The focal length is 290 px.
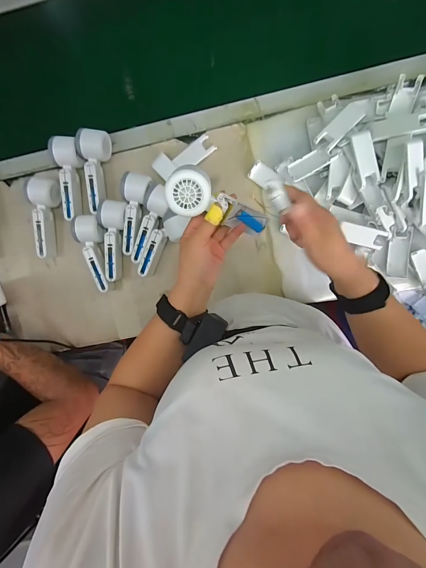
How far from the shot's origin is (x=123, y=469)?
227mm

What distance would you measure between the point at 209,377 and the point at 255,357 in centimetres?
4.8

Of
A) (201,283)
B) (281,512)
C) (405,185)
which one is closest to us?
(281,512)

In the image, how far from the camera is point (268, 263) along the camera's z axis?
622 millimetres

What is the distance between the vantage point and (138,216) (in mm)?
609

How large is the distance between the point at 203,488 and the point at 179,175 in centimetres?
31.3

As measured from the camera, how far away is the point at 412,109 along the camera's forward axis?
0.519 meters

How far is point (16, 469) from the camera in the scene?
1.530 ft

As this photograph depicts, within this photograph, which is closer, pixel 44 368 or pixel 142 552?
pixel 142 552

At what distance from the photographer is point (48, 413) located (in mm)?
533

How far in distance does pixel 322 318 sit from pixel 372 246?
195mm

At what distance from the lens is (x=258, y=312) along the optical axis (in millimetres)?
467

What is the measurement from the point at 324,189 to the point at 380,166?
10.4 cm

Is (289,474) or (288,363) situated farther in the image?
(288,363)

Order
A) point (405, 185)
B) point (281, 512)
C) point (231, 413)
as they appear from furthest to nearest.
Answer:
point (405, 185), point (231, 413), point (281, 512)

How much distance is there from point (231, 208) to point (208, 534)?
33.8 centimetres

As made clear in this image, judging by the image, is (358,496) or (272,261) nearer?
(358,496)

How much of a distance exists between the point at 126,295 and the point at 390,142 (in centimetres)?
60.9

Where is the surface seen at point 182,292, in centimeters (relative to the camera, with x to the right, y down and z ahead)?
(-4.0, 1.2, 38.0)

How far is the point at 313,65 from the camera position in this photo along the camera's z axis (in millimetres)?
589

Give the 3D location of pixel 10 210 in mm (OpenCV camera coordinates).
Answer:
(-452, -163, 642)

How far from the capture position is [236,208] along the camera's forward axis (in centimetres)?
39.9

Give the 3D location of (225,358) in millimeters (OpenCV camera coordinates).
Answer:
(12, 72, 278)
